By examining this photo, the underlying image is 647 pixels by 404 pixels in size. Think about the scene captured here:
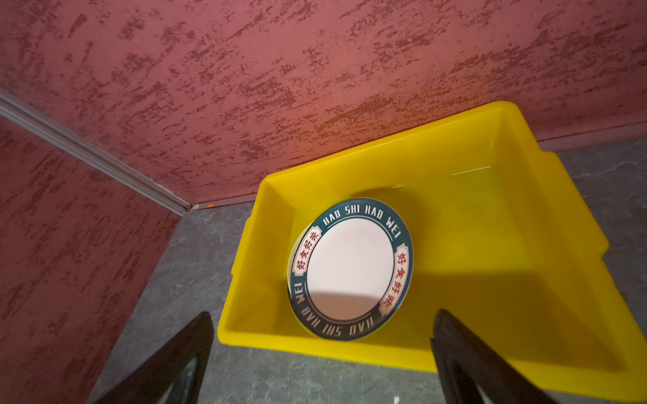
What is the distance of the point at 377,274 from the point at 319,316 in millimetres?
89

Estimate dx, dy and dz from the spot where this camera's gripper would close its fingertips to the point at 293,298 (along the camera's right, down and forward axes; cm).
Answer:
(-3.7, 8.1, 22.4)

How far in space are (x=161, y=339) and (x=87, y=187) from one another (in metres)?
0.409

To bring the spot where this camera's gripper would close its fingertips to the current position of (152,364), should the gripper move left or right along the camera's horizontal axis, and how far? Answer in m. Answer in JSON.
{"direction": "left", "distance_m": 0.049}

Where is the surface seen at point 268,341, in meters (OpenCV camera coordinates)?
(-0.055, 0.145, 0.244)

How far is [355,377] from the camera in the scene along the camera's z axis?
273 millimetres

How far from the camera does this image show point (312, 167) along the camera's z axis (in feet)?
1.173

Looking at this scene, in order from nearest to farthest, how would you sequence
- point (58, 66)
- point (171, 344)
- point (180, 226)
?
point (171, 344) < point (58, 66) < point (180, 226)

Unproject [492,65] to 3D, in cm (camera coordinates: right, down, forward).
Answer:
(19.5, -13.8, 25.3)

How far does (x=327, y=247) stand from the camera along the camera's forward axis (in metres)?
0.350

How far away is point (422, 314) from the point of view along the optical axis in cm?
26.7

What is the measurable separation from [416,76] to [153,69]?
0.376 metres

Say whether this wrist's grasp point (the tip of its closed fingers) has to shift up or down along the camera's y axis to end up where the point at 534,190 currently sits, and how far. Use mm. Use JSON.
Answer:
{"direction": "up", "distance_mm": 57}

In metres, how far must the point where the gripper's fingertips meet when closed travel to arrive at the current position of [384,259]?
0.210

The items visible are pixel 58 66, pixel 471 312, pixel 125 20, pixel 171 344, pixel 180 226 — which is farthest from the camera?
pixel 180 226

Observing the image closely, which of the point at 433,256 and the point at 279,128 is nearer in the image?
the point at 433,256

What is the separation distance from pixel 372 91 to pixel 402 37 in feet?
0.219

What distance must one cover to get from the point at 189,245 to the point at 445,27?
67.0 centimetres

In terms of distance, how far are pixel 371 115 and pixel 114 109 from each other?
0.489m

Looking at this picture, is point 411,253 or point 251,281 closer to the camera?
point 411,253

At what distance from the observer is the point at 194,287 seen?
508 mm

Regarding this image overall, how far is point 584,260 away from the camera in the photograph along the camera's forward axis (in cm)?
15.7

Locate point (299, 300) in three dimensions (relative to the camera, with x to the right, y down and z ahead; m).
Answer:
(-0.027, 0.133, 0.315)

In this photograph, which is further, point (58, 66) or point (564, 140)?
point (58, 66)

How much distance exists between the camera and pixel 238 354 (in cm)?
36.8

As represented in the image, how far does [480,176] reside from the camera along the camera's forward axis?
0.312 meters

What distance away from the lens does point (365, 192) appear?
1.247 ft
